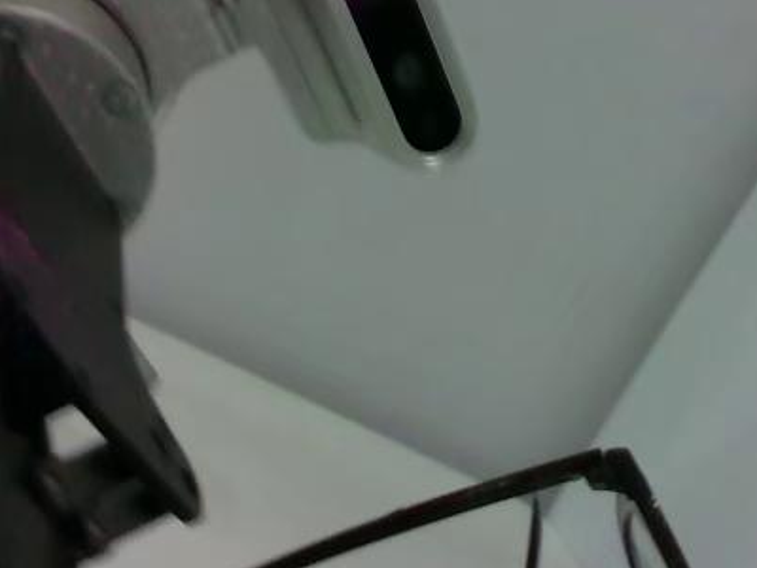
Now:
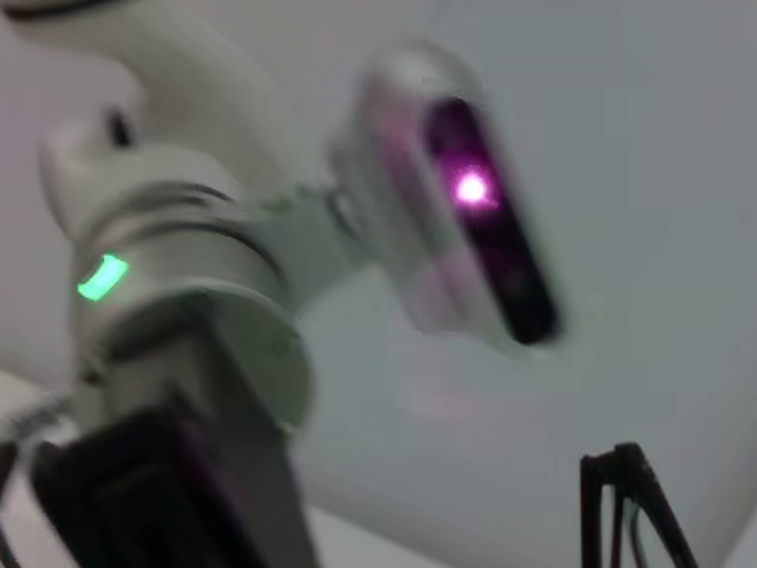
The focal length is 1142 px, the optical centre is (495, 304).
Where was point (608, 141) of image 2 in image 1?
out of view
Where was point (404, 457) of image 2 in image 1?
[285, 308]
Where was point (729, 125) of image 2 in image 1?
out of view
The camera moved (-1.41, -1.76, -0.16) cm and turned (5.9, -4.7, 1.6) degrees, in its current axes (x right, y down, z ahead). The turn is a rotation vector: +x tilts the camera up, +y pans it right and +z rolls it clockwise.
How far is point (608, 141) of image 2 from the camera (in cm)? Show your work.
Same point in image 1: out of view, so can't triangulate
Depth ~ 70.2 cm
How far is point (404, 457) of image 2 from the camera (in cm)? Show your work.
Same point in image 1: (285, 308)
Lens distortion: small
Corrected for the turn = (285, 308) rotated by (-5.9, 4.7, -1.6) degrees = (382, 430)
Parallax in y = 430 - 457 = -27 px
Pixels from centre = 430 - 304 = 126 px
Depth = (focal length * move down - pixels from centre * move ahead) / parallax = (1142 * (-1.76) - 126 * (-0.16)) / (-27) = (-2009.92 - (-20.16)) / (-27) = -1989.76 / (-27) = 73.7 cm
